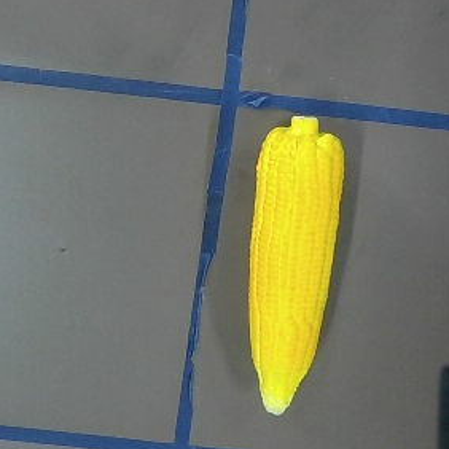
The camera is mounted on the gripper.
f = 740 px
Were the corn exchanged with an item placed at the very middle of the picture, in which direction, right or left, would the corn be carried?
Left
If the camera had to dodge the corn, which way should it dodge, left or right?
Left
